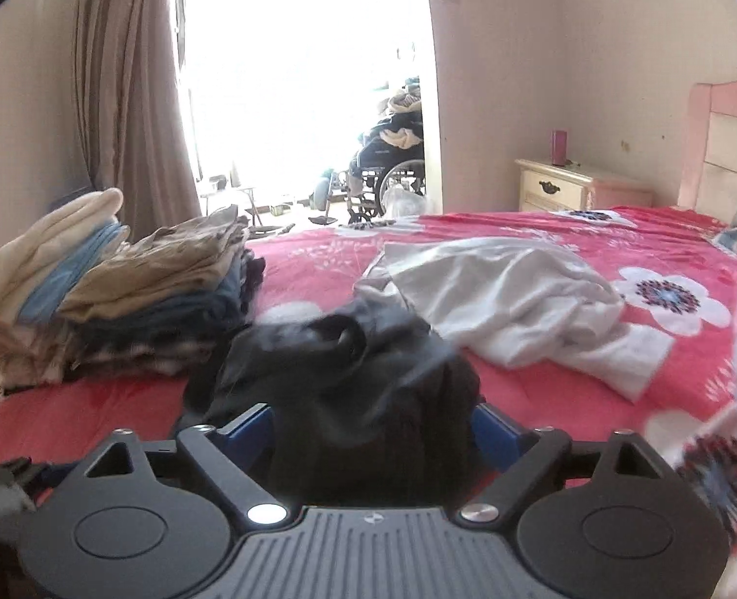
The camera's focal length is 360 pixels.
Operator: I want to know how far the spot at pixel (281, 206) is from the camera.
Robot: Looks like 2.700 metres.
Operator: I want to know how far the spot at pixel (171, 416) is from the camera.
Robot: Looks like 0.324 metres.
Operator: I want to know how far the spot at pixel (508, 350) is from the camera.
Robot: Looks like 0.351 metres.
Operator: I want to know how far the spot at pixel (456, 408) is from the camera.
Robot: Looks like 0.205 metres.
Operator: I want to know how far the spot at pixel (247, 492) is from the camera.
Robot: Looks like 0.061 metres.
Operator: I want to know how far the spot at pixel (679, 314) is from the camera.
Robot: Looks like 0.400 metres.
